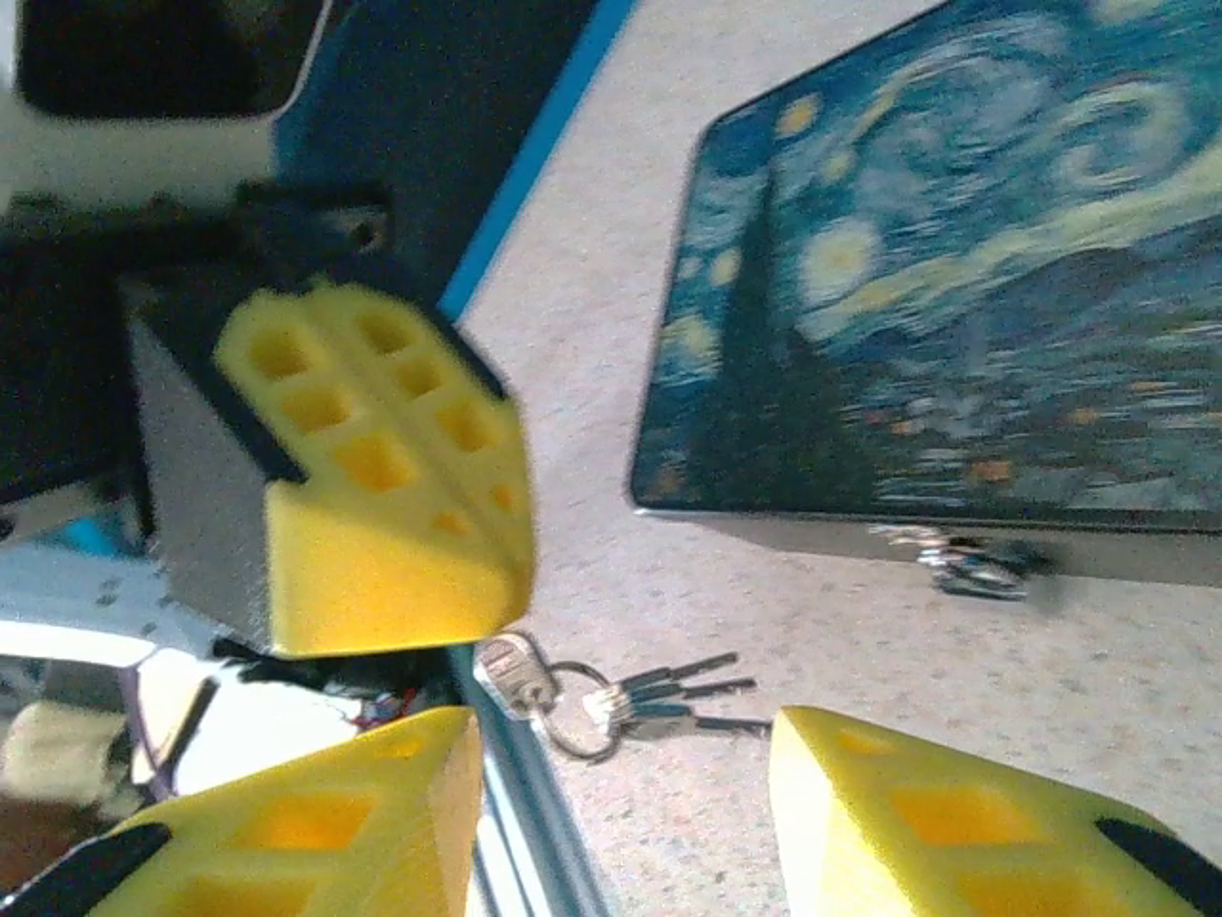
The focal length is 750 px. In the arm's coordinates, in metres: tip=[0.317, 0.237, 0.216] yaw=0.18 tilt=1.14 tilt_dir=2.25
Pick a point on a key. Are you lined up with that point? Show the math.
Key: at (516, 677)
Going straight down, the gripper lands at: (1130, 789)
Gap right in the image: about -0.035 m
Gap up in the image: about 0.014 m
Image right, in the arm's axes = (cos(yaw), sin(yaw)) = (cos(0.18), sin(0.18)) = (0.984, 0.179)
Image up, in the arm's axes = (-sin(yaw), cos(yaw)) = (-0.179, 0.984)
Move = gap right * image right + gap up * image up = -0.035 * (0.984, 0.179) + 0.014 * (-0.179, 0.984) = (-0.037, 0.008) m
Target = tip + move = (0.317, 0.237) + (-0.037, 0.008) = (0.280, 0.245) m
Length of the move = sqrt((-0.037)^2 + 0.008^2) = 0.038 m
Lined up (within 0.02 m)? 0.038 >= 0.02, so no
